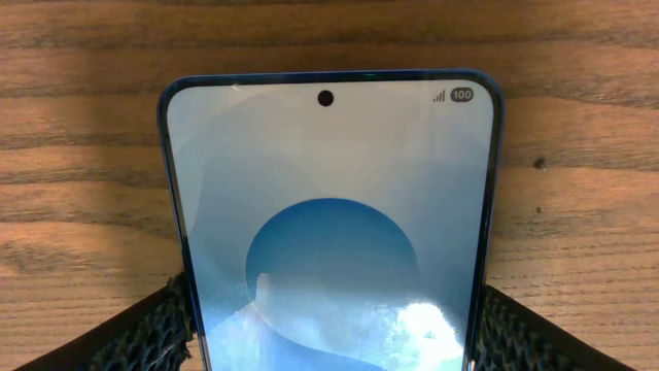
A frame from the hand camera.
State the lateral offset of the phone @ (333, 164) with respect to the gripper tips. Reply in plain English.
Something like 0.001 m right.
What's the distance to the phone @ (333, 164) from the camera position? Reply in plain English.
That's 0.078 m.
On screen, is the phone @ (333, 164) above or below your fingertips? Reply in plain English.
In the photo, the phone @ (333, 164) is above the fingertips.
